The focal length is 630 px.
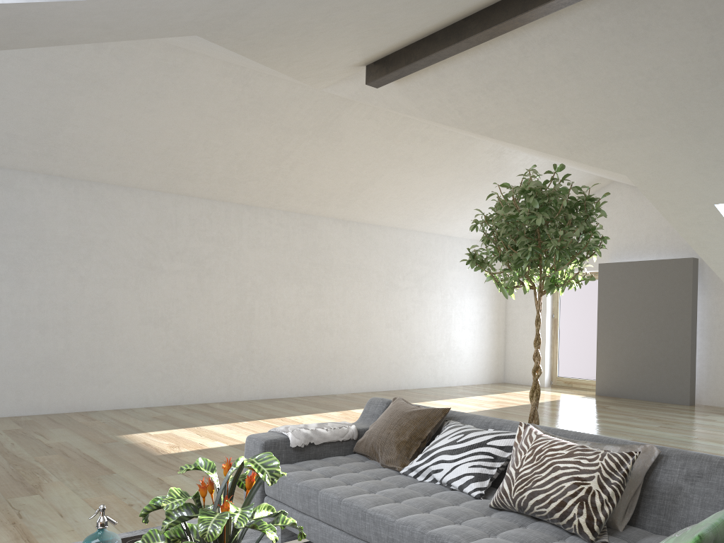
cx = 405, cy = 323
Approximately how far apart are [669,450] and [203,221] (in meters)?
7.33

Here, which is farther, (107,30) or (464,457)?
(107,30)

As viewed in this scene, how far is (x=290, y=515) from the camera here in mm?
2981

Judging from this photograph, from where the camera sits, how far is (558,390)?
444 inches

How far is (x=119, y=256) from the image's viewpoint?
7767 millimetres

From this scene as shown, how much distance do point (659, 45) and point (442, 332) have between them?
23.3 ft

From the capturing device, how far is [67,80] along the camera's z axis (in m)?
5.96

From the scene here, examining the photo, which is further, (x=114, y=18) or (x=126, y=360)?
(x=126, y=360)

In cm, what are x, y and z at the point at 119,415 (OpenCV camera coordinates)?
(-333, 107, 732)

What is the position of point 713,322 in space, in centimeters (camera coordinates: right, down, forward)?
(469, -1, 954)

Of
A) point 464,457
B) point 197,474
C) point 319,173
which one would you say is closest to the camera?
point 464,457

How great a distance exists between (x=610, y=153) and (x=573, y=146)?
380 millimetres

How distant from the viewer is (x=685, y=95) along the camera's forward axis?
5.28 meters

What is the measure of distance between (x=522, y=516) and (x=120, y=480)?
10.4 ft

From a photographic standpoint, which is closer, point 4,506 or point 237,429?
point 4,506

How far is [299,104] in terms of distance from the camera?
705 centimetres

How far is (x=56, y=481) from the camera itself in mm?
4355

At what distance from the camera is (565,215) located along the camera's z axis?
344 cm

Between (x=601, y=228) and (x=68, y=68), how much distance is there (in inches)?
207

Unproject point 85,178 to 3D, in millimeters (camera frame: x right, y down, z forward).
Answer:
(-3802, -1726, 7467)

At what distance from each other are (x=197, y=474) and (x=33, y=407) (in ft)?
12.2

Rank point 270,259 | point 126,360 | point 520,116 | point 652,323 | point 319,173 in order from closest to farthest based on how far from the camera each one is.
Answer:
point 520,116 < point 126,360 < point 319,173 < point 270,259 < point 652,323

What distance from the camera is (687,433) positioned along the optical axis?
698 cm
